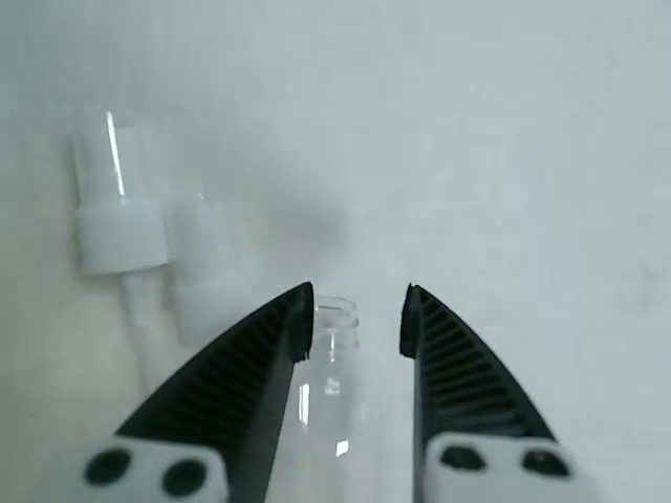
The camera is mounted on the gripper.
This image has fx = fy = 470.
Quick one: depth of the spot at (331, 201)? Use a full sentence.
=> The depth of the spot at (331, 201) is 6.0 inches.
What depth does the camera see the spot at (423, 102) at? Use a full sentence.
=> From where the picture was taken, the spot at (423, 102) is about 6.0 inches away.
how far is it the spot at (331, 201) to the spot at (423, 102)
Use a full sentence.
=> Going straight from the spot at (331, 201) to the spot at (423, 102) covers 1.7 inches.
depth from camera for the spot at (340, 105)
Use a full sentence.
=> Looking through the camera, the spot at (340, 105) is about 5.9 inches away.
